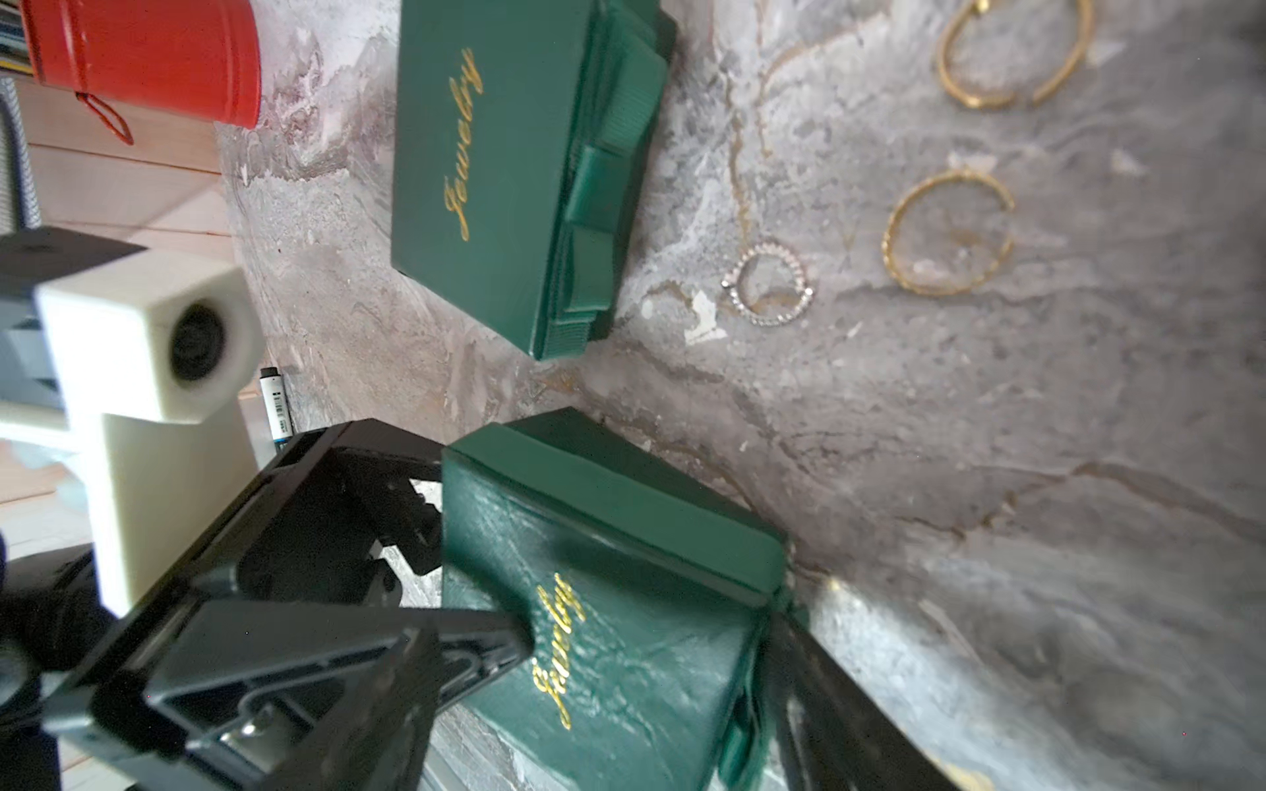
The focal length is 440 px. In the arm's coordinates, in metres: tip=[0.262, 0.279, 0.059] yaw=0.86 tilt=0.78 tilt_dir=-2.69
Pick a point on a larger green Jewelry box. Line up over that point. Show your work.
Larger green Jewelry box: pixel (587, 539)
Going straight down, the gripper lands at: (633, 624)
Gap right in the image ≈ -0.012 m
Gap up in the image ≈ 0.016 m
Image right, in the arm's axes = (cos(yaw), sin(yaw)) = (cos(0.86), sin(0.86)) = (0.652, 0.758)
Image up, in the arm's axes = (-sin(yaw), cos(yaw)) = (-0.758, 0.652)
Move = gap right * image right + gap up * image up = -0.012 * (0.652, 0.758) + 0.016 * (-0.758, 0.652) = (-0.020, 0.001) m
Goal = tip + move = (0.262, 0.279) + (-0.020, 0.001) = (0.242, 0.280) m
Length of the move = sqrt((-0.020)^2 + 0.001^2) = 0.02002 m
Lined up already (within 0.02 m)? 0.02002 >= 0.02, so no
